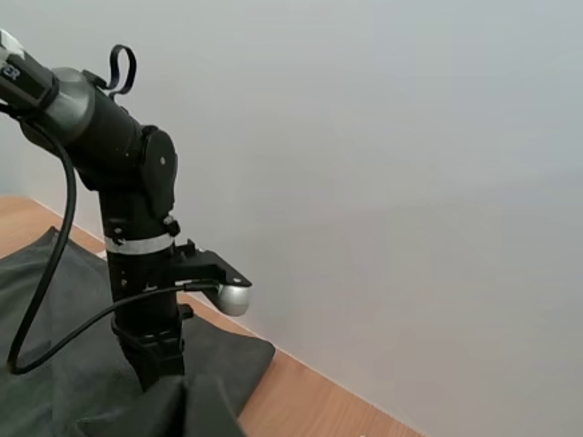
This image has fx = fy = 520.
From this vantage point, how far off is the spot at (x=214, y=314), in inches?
Approx. 27.9 inches
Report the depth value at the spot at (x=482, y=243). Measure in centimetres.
Approx. 54.0 centimetres
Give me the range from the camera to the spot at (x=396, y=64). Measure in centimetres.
Approx. 52.8 centimetres
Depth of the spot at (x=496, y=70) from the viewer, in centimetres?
Approx. 49.3 centimetres
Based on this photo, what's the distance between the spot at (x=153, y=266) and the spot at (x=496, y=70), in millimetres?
Approx. 354 millimetres
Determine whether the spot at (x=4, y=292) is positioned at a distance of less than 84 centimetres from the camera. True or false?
True
